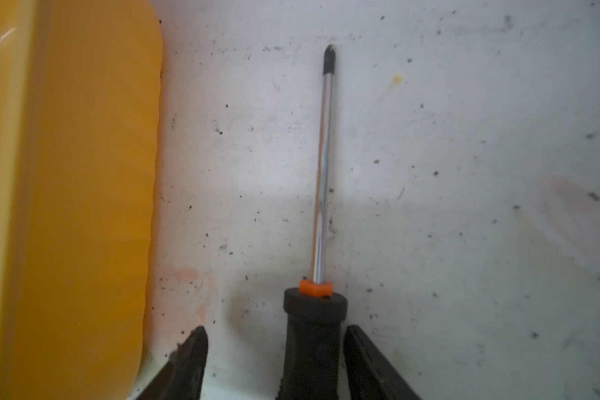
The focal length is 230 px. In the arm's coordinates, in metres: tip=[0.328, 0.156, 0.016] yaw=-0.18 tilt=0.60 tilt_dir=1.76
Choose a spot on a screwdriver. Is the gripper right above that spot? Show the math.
Screwdriver: pixel (314, 306)
Going straight down, the gripper lands at: (282, 326)
Gap right in the picture: about 0.016 m
Gap up in the picture: about 0.015 m
Picture right, in the arm's axes = (cos(yaw), sin(yaw)) = (cos(-0.18), sin(-0.18)) = (0.984, -0.179)
Picture up, in the arm's axes = (-sin(yaw), cos(yaw)) = (0.179, 0.984)
Move = gap right * picture right + gap up * picture up = 0.016 * (0.984, -0.179) + 0.015 * (0.179, 0.984) = (0.018, 0.012) m
Target = tip + move = (0.328, 0.156) + (0.018, 0.012) = (0.346, 0.168) m
Distance to move = sqrt(0.018^2 + 0.012^2) = 0.022 m
Lined up (within 0.02 m)? 0.022 >= 0.02, so no
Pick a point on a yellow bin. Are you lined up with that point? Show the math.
Yellow bin: pixel (57, 292)
Going straight down, the gripper lands at: (282, 326)
Gap right in the picture: about -0.058 m
Gap up in the picture: about 0.023 m
Picture right, in the arm's axes = (cos(yaw), sin(yaw)) = (cos(-0.18), sin(-0.18)) = (0.984, -0.179)
Picture up, in the arm's axes = (-sin(yaw), cos(yaw)) = (0.179, 0.984)
Move = gap right * picture right + gap up * picture up = -0.058 * (0.984, -0.179) + 0.023 * (0.179, 0.984) = (-0.053, 0.033) m
Target = tip + move = (0.328, 0.156) + (-0.053, 0.033) = (0.275, 0.189) m
Distance to move = sqrt((-0.053)^2 + 0.033^2) = 0.062 m
Lined up (within 0.02 m)? 0.062 >= 0.02, so no
